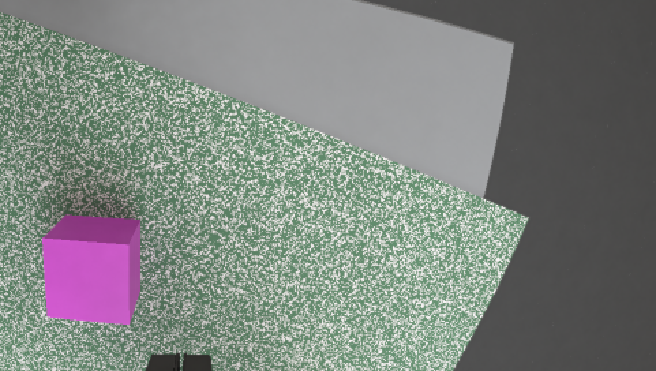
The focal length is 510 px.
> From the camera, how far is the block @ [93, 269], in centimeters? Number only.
28.7
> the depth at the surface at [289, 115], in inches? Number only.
13.8
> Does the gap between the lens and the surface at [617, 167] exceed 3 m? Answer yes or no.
No.
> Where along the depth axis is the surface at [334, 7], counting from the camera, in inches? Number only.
13.5
